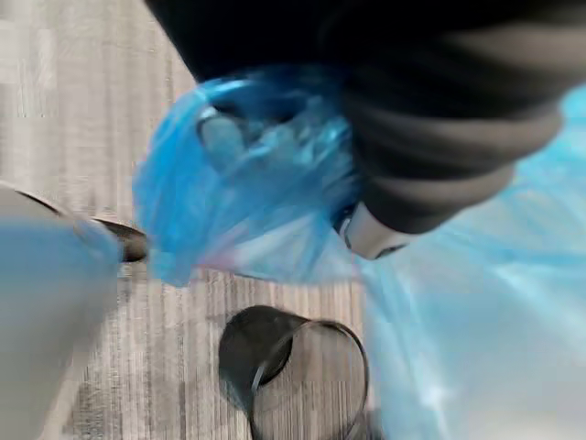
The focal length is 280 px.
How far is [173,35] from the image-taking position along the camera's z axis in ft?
0.23

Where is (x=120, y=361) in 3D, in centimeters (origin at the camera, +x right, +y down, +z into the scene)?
(-32.9, 24.3, 50.5)

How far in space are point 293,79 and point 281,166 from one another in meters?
0.03

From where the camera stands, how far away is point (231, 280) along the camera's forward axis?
0.61 metres

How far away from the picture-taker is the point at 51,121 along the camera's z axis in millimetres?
459

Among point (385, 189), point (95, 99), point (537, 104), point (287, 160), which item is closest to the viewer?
point (537, 104)

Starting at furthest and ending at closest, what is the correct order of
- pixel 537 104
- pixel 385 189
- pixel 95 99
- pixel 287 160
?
pixel 95 99 > pixel 287 160 > pixel 385 189 > pixel 537 104

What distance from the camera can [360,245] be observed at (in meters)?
0.10

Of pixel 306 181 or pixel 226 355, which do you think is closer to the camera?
pixel 306 181

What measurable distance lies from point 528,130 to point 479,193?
0.71 inches

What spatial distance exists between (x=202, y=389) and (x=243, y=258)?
0.57 m

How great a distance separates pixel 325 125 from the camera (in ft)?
0.28

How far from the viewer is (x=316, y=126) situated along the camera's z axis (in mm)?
85

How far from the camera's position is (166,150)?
3.72 inches

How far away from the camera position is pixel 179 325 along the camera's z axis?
0.56 meters

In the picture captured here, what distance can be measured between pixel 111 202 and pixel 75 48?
27.2 cm

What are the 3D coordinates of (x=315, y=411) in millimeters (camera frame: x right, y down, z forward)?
(41, 520, 789)

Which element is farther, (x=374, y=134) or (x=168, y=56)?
(x=168, y=56)

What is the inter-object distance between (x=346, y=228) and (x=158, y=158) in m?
0.07

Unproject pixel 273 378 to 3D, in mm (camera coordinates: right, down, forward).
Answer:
(-66, 353, 653)

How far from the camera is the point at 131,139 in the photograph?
51.6 cm

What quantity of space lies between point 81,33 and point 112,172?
0.25 m
